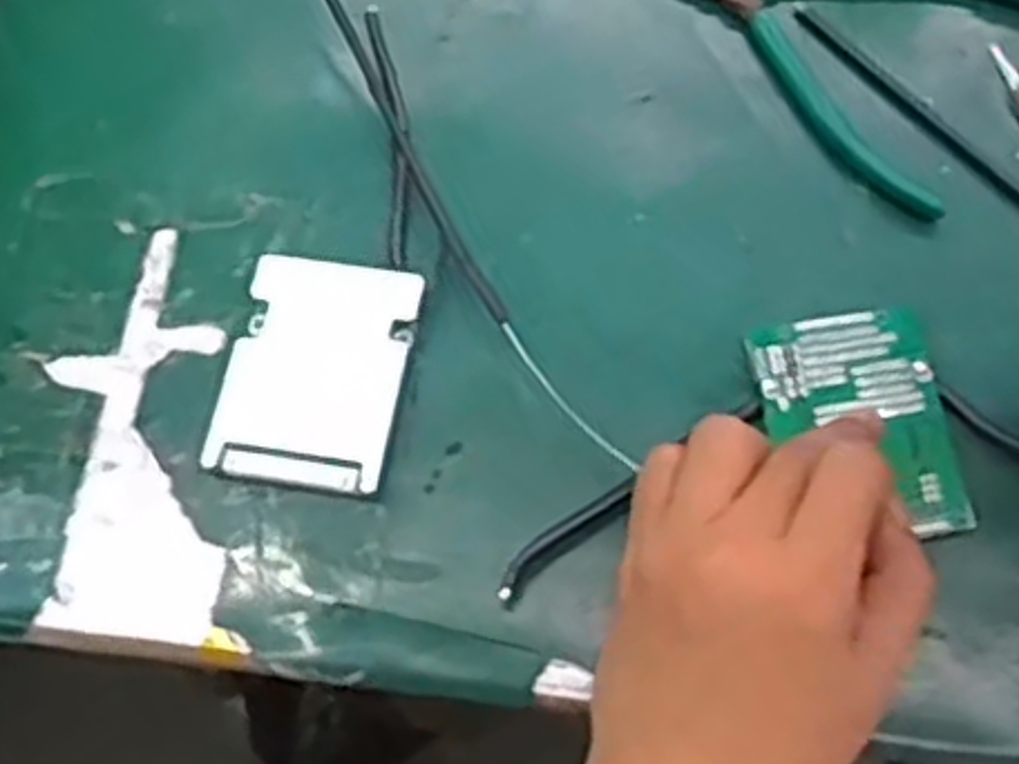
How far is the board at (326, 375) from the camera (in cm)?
47.0
